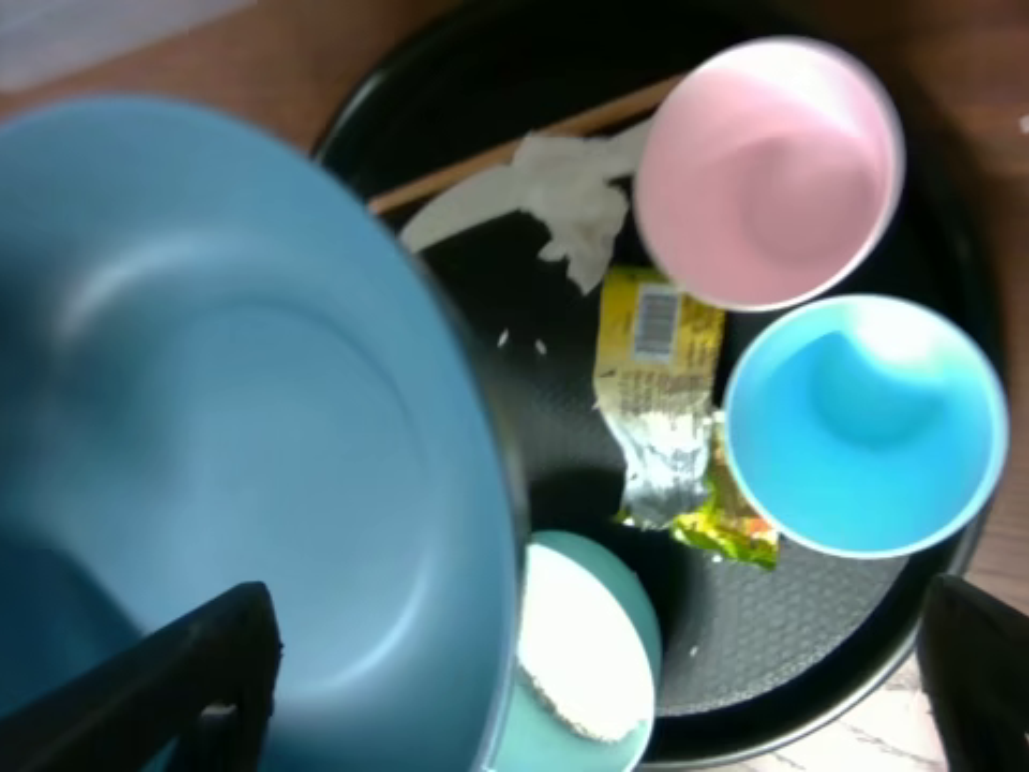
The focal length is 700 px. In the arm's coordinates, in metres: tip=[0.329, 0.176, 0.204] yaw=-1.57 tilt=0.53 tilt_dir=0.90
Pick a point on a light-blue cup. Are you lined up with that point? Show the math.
Light-blue cup: pixel (865, 399)
Spot straight below the gripper: (801, 427)
Error right in the picture ≈ 0.020 m
Error up in the picture ≈ 0.008 m
Picture right, in the arm's axes = (cos(yaw), sin(yaw)) = (cos(-1.57), sin(-1.57)) = (0.001, -1.000)
Picture up, in the arm's axes = (-sin(yaw), cos(yaw)) = (1.000, 0.001)
Move = error right × picture right + error up × picture up = 0.020 × (0.001, -1.000) + 0.008 × (1.000, 0.001) = (0.008, -0.020) m
New position = tip + move = (0.329, 0.176) + (0.008, -0.020) = (0.337, 0.156) m
Distance to move = √(0.008² + (-0.020)²) = 0.022 m
Lined up (within 0.02 m)? 0.022 ≥ 0.02, so no
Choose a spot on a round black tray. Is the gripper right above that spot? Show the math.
Round black tray: pixel (787, 640)
Spot straight below the gripper: (801, 427)
Error right in the picture ≈ -0.007 m
Error up in the picture ≈ -0.100 m
Picture right, in the arm's axes = (cos(yaw), sin(yaw)) = (cos(-1.57), sin(-1.57)) = (0.001, -1.000)
Picture up, in the arm's axes = (-sin(yaw), cos(yaw)) = (1.000, 0.001)
Move = error right × picture right + error up × picture up = -0.007 × (0.001, -1.000) + (-0.100) × (1.000, 0.001) = (-0.100, 0.007) m
New position = tip + move = (0.329, 0.176) + (-0.100, 0.007) = (0.229, 0.183) m
Distance to move = √((-0.100)² + 0.007²) = 0.100 m
Lined up (within 0.02 m)? 0.100 ≥ 0.02, so no
